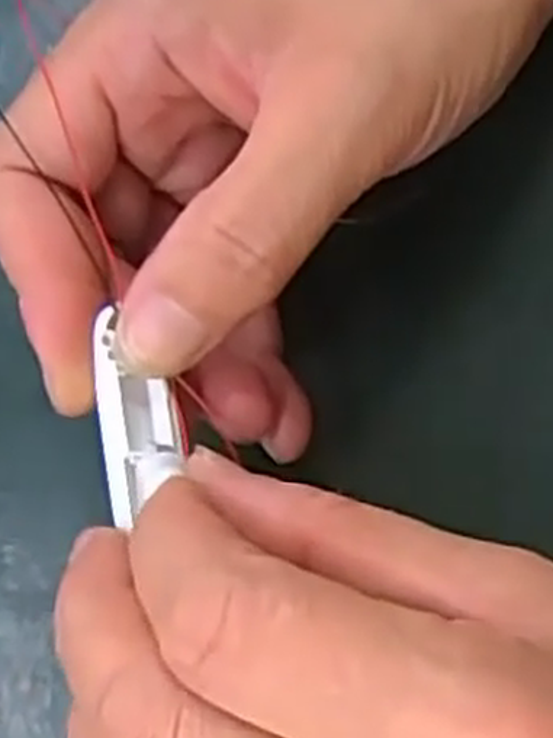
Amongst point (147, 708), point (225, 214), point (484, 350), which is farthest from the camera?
point (484, 350)

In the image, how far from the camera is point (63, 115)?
20.6 centimetres

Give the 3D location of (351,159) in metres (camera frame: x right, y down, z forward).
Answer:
(0.013, -0.037, 0.197)

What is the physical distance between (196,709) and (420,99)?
0.363 feet

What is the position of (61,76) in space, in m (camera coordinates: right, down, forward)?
(-0.039, -0.053, 0.206)

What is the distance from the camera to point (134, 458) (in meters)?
0.205

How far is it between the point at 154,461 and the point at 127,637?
1.69 inches

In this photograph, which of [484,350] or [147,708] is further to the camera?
[484,350]

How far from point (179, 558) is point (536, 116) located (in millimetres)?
170

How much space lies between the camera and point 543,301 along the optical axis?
278 mm

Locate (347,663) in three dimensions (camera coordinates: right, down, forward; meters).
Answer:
(0.009, 0.037, 0.146)

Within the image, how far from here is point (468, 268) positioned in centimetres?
28.1

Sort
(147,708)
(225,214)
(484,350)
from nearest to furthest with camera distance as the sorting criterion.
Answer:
(147,708)
(225,214)
(484,350)

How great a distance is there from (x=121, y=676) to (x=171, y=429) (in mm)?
54

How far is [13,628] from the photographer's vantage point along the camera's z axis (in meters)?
0.257

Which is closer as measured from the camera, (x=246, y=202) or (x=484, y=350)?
(x=246, y=202)

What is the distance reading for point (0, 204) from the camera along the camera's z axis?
0.207 m

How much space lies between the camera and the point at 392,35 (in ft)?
0.661

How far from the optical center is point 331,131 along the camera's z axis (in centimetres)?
19.5

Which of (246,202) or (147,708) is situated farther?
(246,202)

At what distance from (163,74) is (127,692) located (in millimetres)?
109

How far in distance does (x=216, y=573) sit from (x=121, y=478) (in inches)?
2.08

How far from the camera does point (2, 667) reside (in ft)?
0.840
